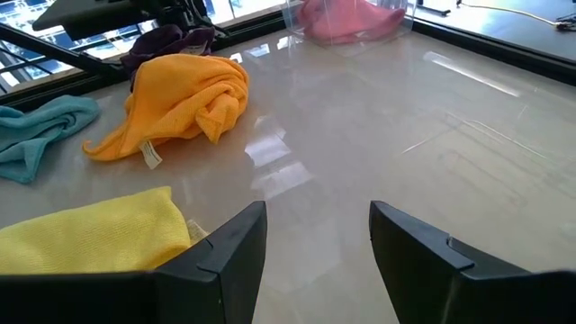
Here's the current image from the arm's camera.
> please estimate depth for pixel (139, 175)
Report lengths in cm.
33 cm
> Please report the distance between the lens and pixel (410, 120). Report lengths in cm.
33 cm
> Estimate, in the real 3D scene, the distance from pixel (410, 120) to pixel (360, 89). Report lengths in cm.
9 cm
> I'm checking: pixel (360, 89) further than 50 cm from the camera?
no
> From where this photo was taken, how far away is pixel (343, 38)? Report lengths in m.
0.51 m
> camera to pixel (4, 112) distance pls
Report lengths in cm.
39 cm
